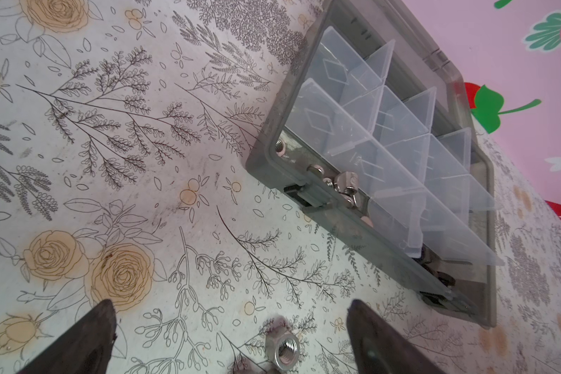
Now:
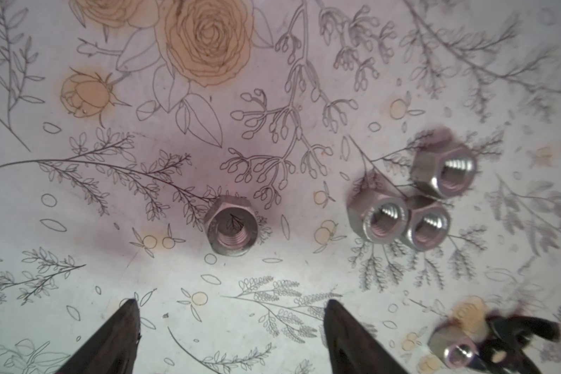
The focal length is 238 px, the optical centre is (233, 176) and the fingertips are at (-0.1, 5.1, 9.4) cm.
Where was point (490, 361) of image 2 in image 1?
out of view
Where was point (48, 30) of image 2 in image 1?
out of view
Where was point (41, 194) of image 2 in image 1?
out of view
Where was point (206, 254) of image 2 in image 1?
out of view
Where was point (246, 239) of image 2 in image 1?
out of view
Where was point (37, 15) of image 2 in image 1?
out of view
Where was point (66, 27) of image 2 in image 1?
[13, 284]
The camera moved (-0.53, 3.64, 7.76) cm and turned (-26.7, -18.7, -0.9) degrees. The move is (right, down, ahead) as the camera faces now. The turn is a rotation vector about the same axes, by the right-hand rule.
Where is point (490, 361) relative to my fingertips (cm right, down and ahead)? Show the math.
In image 1: out of view, so can't triangulate
Depth ≈ 15.2 cm
Right of the camera ≈ 16.6 cm
Down from the camera ≈ 11.1 cm
Offset = (right, down, depth) - fingertips = (16.6, 11.1, 15.2) - (-0.1, 5.1, 9.4) = (16.7, 6.0, 5.8) cm
Would closing now pinch that exact spot? no
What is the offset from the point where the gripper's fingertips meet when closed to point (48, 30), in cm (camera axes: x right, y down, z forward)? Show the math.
In image 1: out of view, so can't triangulate
Depth ≈ 9.3 cm
Right of the camera ≈ -7.2 cm
Down from the camera ≈ -5.4 cm
Offset = (right, down, depth) - fingertips = (-7.2, -5.4, 9.3) - (-0.1, 5.1, 9.4) = (-7.1, -10.5, -0.1) cm
Would closing now pinch that exact spot? no
